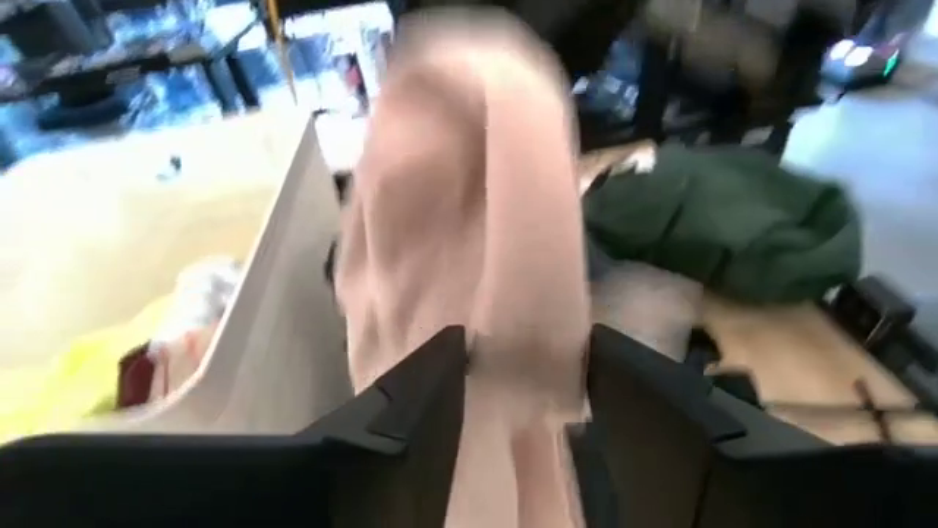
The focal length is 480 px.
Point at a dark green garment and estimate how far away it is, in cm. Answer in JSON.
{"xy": [735, 222], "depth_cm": 41.9}
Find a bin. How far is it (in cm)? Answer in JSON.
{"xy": [112, 219], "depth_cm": 51.4}
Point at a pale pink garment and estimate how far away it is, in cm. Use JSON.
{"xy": [460, 254], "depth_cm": 12.5}
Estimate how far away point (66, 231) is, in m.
0.475
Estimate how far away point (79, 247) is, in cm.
48.5
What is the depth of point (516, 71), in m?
0.112
